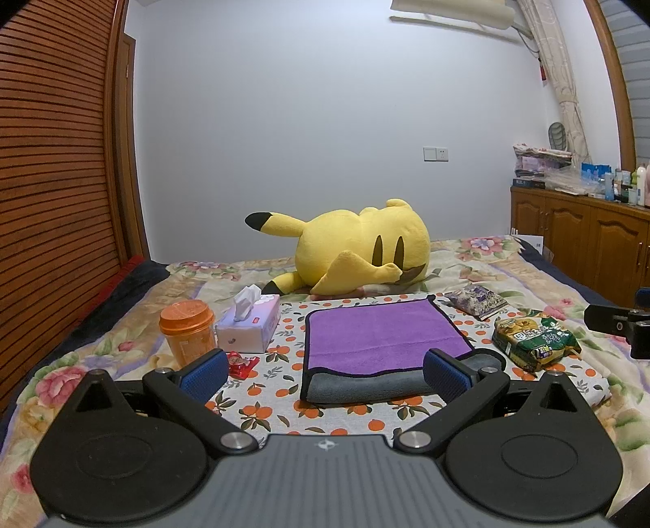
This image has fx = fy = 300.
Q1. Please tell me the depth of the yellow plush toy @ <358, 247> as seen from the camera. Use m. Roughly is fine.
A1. 0.80 metres

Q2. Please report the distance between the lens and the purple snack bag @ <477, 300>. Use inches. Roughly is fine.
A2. 24 inches

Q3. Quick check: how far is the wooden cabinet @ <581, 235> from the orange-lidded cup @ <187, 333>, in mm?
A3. 1753 millimetres

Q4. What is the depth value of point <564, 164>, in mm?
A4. 1435 millimetres

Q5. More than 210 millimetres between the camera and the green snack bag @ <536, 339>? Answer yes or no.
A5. yes

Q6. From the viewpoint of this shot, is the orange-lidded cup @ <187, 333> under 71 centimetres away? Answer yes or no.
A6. yes

